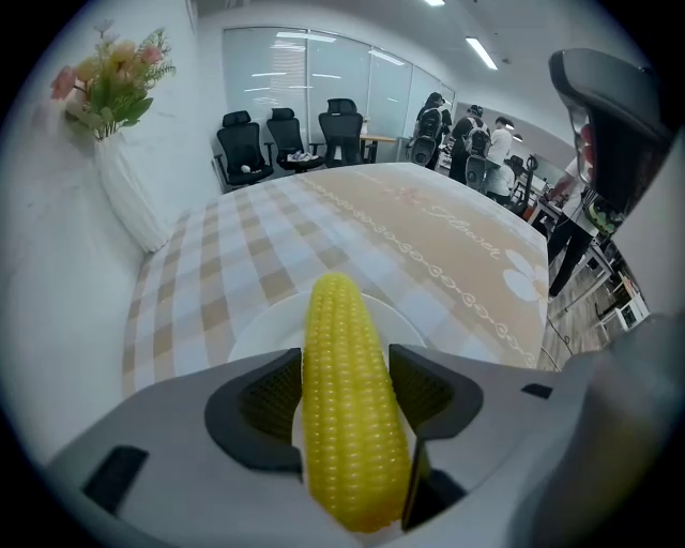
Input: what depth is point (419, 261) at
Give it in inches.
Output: 7.6 inches
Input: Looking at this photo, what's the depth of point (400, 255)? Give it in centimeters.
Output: 19.9 centimeters
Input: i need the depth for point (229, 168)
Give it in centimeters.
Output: 149.3 centimeters
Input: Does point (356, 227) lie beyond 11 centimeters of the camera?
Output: yes
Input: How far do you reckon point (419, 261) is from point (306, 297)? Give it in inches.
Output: 5.6 inches
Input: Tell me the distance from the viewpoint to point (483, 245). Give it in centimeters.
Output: 22.5 centimeters
